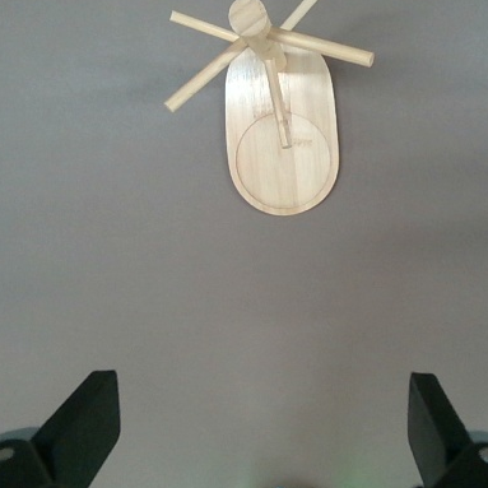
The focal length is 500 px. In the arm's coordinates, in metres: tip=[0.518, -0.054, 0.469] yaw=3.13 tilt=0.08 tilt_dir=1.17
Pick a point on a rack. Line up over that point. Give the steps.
Rack: at (275, 96)
Going straight down, the gripper lands at: (297, 205)
Offset right in the picture ~ -0.013 m
Offset up in the picture ~ 0.122 m
Picture right, in the arm's axes = (cos(yaw), sin(yaw)) = (cos(3.13), sin(3.13)) = (-1.000, 0.012)
Picture up, in the arm's axes = (-sin(yaw), cos(yaw)) = (-0.012, -1.000)
Move = offset right * picture right + offset up * picture up = -0.013 * (-1.000, 0.012) + 0.122 * (-0.012, -1.000) = (0.012, -0.122) m
Target = tip + move = (0.518, -0.054) + (0.012, -0.122) = (0.530, -0.176) m
Distance to move = sqrt(0.012**2 + (-0.122)**2) = 0.123 m
Lined up before the move (within 0.02 m)? 0.123 >= 0.02, so no
